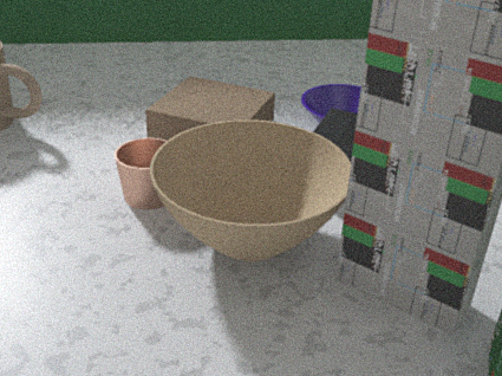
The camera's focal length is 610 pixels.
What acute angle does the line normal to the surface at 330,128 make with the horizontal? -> Around 90 deg.
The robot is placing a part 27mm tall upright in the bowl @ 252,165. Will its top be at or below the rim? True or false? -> True.
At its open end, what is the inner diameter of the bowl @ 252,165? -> Around 133mm.
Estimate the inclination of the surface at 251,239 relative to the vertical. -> Around 26 deg.
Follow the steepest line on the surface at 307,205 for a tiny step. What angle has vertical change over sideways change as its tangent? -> Around 50 deg.
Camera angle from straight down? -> Around 57 deg.
